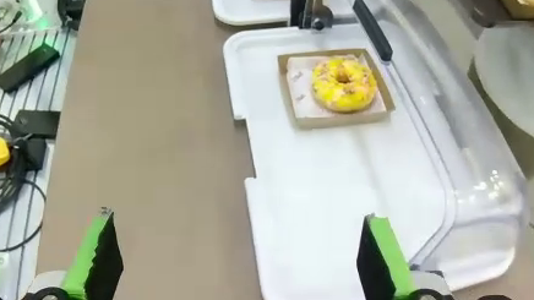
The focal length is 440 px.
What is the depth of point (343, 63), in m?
0.630
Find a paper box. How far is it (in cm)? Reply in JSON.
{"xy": [308, 113], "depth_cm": 61.0}
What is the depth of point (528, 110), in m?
0.729
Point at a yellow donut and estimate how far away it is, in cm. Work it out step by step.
Position in the image: (343, 82)
Opposite edges: (312, 84), (376, 84)
Size in pixels = 376 - 312 = 64 px
True size ≈ 9.3 cm
Distance = focal length · true size / size in pixels = 440 · 9.3 / 64 = 63.9 cm
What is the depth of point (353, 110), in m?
0.592
